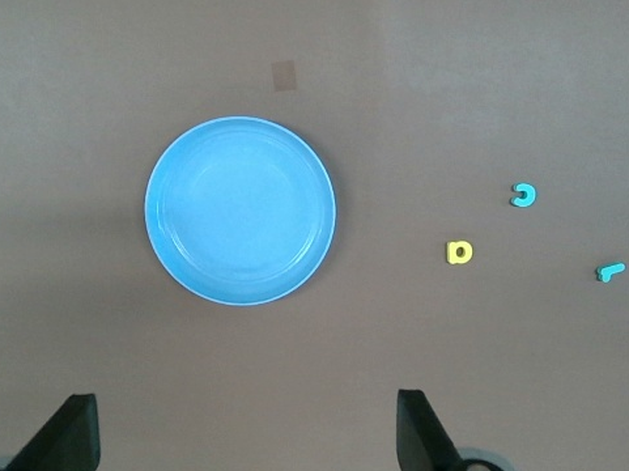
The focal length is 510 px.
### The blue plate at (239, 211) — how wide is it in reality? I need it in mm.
199 millimetres

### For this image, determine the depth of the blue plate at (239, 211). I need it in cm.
54 centimetres

